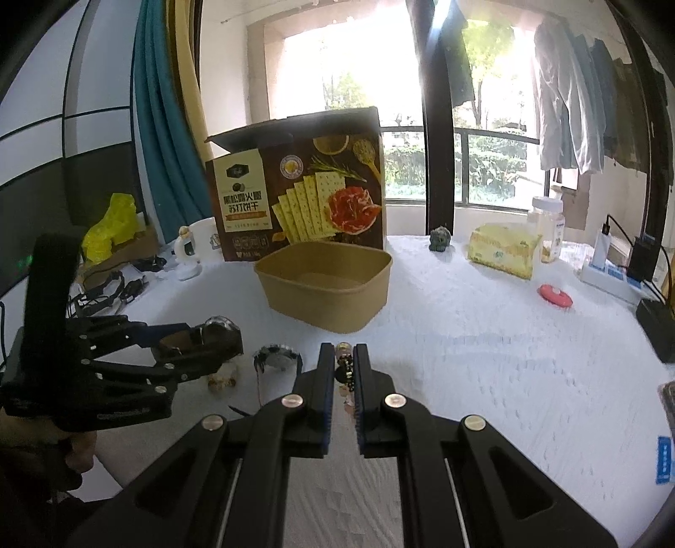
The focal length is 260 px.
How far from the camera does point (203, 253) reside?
50.0 centimetres

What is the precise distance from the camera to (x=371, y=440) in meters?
0.07

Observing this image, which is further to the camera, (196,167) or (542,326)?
(196,167)

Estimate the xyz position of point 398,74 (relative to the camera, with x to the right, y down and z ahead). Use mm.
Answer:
(480, -1754, 1618)

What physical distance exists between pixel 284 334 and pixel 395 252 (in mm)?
268

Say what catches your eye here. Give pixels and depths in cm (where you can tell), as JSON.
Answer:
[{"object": "bracelet", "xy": [344, 367]}, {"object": "table", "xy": [485, 337], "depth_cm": 23.6}, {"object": "tub", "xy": [327, 285]}]

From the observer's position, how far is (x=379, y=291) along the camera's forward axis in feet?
0.92

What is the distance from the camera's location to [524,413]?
0.487ft

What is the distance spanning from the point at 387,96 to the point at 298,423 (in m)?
2.35

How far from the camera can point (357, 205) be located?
0.40m

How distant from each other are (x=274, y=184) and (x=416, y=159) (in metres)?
1.93

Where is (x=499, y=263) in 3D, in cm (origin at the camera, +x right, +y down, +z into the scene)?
(25.0, -3.0, 35.4)

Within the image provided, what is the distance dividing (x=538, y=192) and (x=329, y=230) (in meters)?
2.17

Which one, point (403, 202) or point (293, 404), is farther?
point (403, 202)

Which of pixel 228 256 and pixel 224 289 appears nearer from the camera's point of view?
pixel 224 289

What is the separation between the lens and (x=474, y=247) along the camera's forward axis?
15.21 inches

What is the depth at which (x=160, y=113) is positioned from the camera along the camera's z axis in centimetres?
46.5

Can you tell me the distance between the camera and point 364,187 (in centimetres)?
38.9
